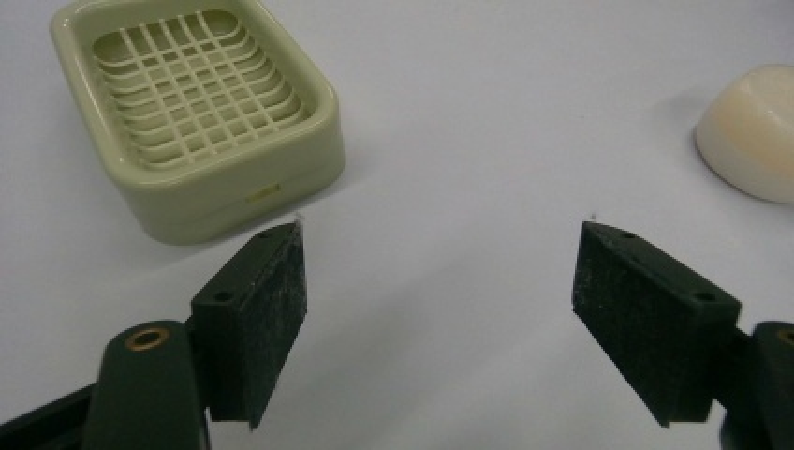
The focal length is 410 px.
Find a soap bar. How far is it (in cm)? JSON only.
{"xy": [755, 132], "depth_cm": 17.6}
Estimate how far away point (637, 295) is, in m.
0.078
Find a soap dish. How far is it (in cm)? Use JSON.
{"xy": [197, 113], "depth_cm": 16.8}
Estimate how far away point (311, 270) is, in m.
0.152
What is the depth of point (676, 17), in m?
0.283
